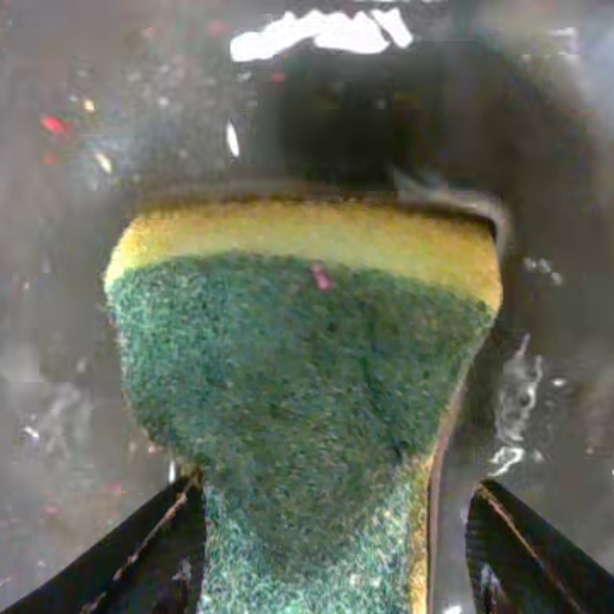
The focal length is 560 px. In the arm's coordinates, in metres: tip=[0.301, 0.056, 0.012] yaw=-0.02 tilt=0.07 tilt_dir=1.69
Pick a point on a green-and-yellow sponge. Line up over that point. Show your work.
Green-and-yellow sponge: at (306, 393)
Where the gripper would land: (333, 508)
Gap right in the image ~ -0.004 m
Gap up in the image ~ 0.022 m
Image right, in the arm's axes = (cos(yaw), sin(yaw)) = (cos(-0.02), sin(-0.02)) = (1.000, -0.020)
Image up, in the arm's axes = (-sin(yaw), cos(yaw)) = (0.020, 1.000)
Move = gap right * image right + gap up * image up = -0.004 * (1.000, -0.020) + 0.022 * (0.020, 1.000) = (-0.004, 0.022) m
Target = tip + move = (0.301, 0.056) + (-0.004, 0.022) = (0.297, 0.078) m
Distance to move = sqrt((-0.004)**2 + 0.022**2) = 0.022 m
Lined up before the move (within 0.02 m)? 0.022 >= 0.02, so no
